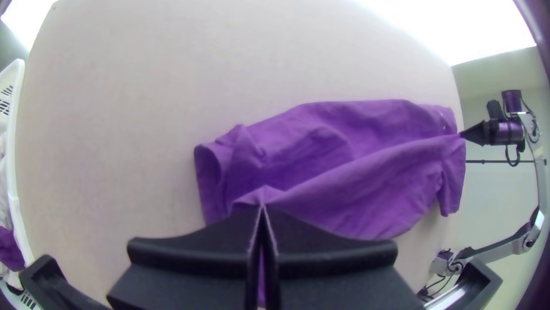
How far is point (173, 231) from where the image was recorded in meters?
0.183

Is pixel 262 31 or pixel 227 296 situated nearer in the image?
pixel 227 296

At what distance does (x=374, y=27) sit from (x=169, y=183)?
44.1 centimetres

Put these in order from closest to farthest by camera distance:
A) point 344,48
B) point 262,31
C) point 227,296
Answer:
point 227,296 < point 262,31 < point 344,48

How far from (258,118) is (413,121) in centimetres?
27.1

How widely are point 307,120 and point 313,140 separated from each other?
22 mm

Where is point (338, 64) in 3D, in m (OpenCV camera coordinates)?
(0.112, -0.137, 0.247)

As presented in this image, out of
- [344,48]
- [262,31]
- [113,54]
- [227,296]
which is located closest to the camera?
[227,296]

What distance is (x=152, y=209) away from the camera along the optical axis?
178mm

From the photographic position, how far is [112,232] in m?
0.162

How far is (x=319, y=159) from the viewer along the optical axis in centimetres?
20.4

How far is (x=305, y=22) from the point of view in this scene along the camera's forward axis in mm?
234

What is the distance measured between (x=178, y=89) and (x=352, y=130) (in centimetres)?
20.6

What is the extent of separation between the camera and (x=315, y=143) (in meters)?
0.198

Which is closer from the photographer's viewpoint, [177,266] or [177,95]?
[177,266]

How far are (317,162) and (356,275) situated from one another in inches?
6.72

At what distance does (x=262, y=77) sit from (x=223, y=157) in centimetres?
10.9

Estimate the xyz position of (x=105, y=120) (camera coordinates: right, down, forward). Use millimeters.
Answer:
(-168, -42, 162)

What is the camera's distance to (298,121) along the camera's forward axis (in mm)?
197

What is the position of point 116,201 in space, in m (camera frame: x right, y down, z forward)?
(-0.153, 0.046, 0.165)

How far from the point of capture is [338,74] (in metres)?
0.246

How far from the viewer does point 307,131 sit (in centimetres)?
19.4

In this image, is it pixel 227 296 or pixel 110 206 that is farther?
pixel 110 206
